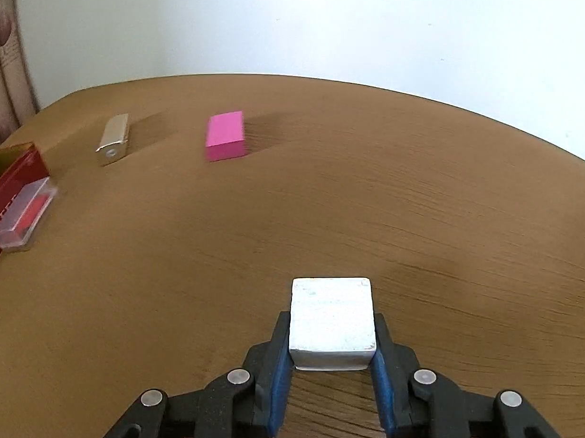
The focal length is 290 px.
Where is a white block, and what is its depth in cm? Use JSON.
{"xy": [331, 311], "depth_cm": 9.9}
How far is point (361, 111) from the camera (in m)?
0.289
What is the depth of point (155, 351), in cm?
11.6
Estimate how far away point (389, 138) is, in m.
0.252
